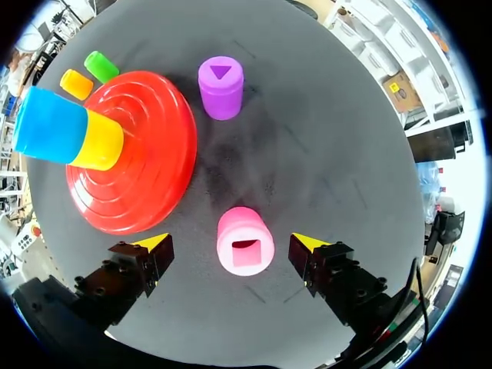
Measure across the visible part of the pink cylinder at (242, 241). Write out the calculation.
Real span ~ 3.2 cm
Edge pixels: (217, 241), (273, 241)
Apparent span = 273 - 217 = 56 px
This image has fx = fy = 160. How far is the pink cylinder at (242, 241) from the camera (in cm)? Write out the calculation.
Distance from the camera = focal length * real span / apparent span = 160 * 3.2 / 56 = 9.1 cm
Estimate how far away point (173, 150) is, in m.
0.119
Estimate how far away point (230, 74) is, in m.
0.092
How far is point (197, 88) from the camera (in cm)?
14.3
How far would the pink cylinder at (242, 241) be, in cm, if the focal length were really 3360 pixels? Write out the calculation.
Distance from the camera = focal length * real span / apparent span = 3360 * 3.2 / 56 = 192.0 cm
